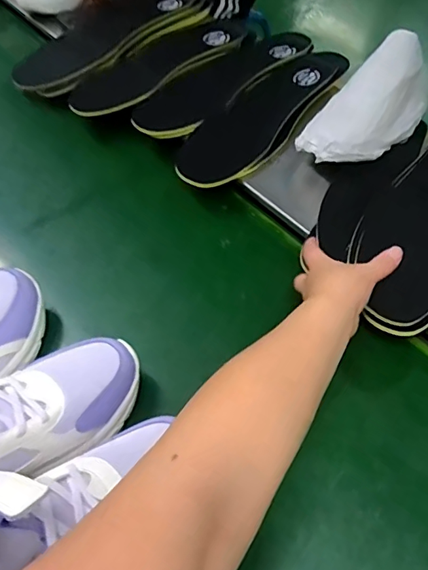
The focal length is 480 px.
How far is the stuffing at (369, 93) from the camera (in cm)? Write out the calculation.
Endpoints: (421, 47), (315, 163)
Real span: about 19.0 cm
Span in pixels = sqrt((421 - 315)^2 + (163 - 47)^2) = 157 px
Distance from the camera = focal length * real span / span in pixels = 480 * 19.0 / 157 = 58.1 cm
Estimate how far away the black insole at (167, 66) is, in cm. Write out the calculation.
Endpoints: (74, 113), (237, 21)
Real span: about 28.0 cm
Span in pixels = sqrt((237 - 74)^2 + (113 - 21)^2) = 187 px
Distance from the camera = focal length * real span / span in pixels = 480 * 28.0 / 187 = 71.9 cm
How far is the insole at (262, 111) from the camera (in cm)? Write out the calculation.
Endpoints: (179, 178), (348, 59)
Real span: about 28.3 cm
Span in pixels = sqrt((348 - 179)^2 + (178 - 59)^2) = 207 px
Distance from the camera = focal length * real span / span in pixels = 480 * 28.3 / 207 = 65.6 cm
